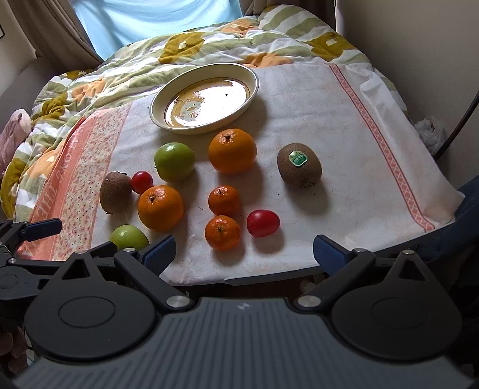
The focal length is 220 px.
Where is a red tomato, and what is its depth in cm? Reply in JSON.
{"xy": [262, 222], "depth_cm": 23.5}
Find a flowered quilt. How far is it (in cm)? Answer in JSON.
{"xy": [305, 35], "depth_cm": 87.6}
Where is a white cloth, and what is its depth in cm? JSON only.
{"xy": [358, 207], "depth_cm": 24.5}
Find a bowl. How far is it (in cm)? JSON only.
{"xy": [202, 100], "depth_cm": 39.5}
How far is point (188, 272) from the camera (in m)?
0.236
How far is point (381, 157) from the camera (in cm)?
27.5
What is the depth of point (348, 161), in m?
0.282
